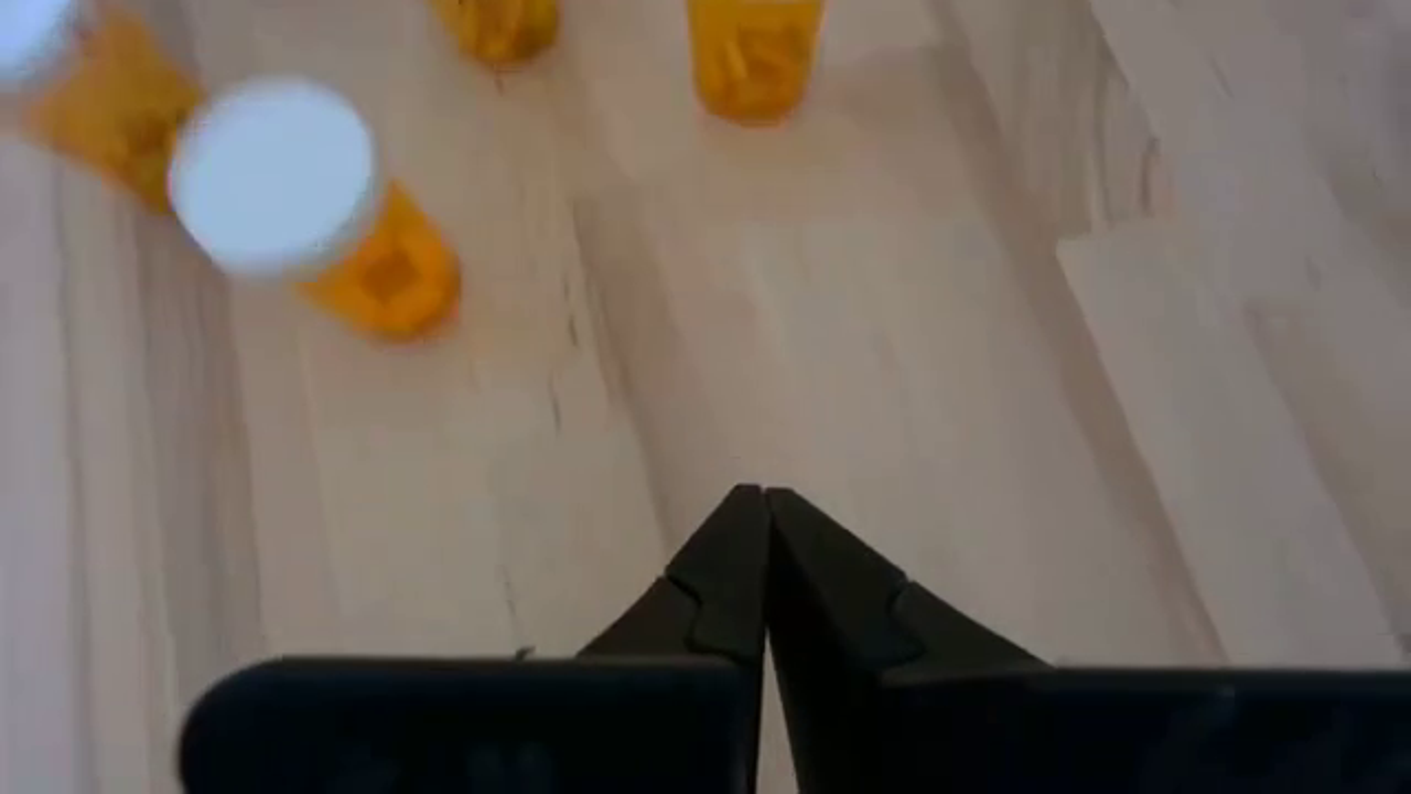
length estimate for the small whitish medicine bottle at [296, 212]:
7.5 centimeters
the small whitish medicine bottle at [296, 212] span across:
4.2 centimeters
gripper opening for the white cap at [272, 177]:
4.9 centimeters
